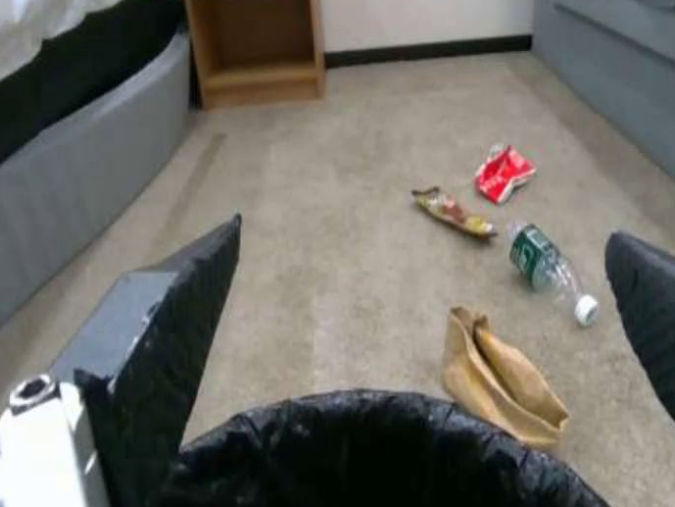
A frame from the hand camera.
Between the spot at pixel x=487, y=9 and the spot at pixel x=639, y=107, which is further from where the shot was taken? In terms of distance to the camera, between the spot at pixel x=639, y=107 and the spot at pixel x=487, y=9 the larger belongs to the spot at pixel x=487, y=9.
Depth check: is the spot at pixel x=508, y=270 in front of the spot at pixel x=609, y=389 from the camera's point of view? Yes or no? No
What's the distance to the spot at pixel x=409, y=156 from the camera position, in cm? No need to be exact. Seen from the camera, the spot at pixel x=409, y=156 lies at a depth of 120 cm.
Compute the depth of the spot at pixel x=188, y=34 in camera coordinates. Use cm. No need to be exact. The distance between the camera and the spot at pixel x=188, y=34 comes out to 160 cm.
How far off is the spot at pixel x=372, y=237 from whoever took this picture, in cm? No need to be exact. The spot at pixel x=372, y=237 sits 93 cm from the camera.
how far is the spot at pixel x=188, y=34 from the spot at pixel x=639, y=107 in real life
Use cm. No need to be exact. The 3D distance between the spot at pixel x=639, y=107 and the spot at pixel x=188, y=34 comes to 134 cm.
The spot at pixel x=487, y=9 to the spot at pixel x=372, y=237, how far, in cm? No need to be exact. The distance from the spot at pixel x=487, y=9 to the spot at pixel x=372, y=237 is 122 cm.
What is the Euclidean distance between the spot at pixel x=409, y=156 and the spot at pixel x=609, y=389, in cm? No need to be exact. Between the spot at pixel x=409, y=156 and the spot at pixel x=609, y=389, the distance is 71 cm.
